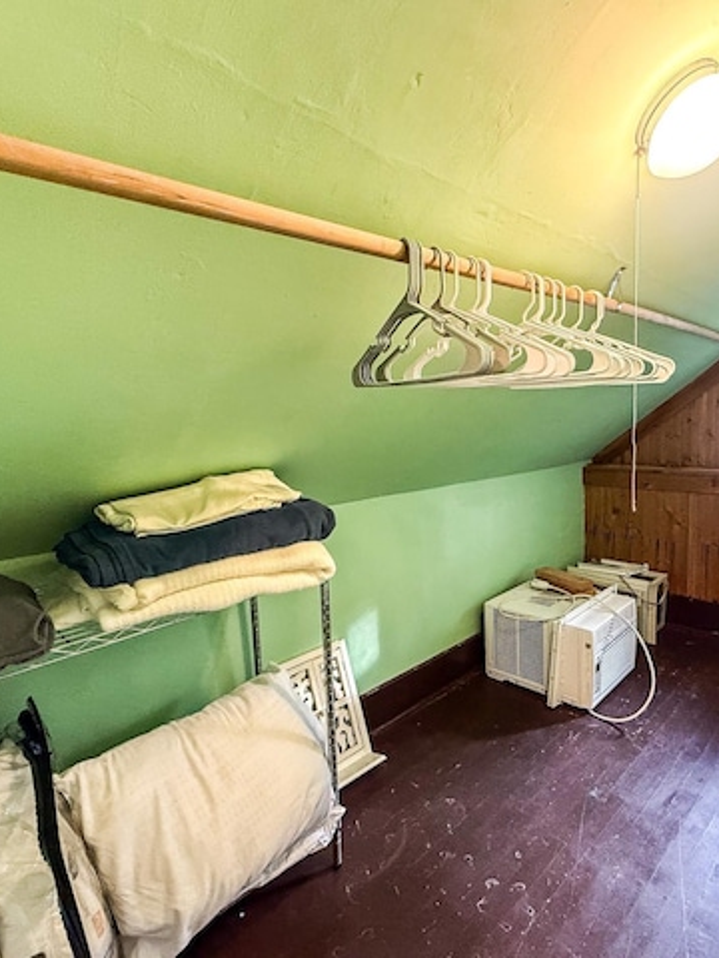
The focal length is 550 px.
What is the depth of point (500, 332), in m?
1.084
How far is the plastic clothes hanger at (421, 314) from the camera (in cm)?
103.1
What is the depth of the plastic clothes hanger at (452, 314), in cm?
104.1
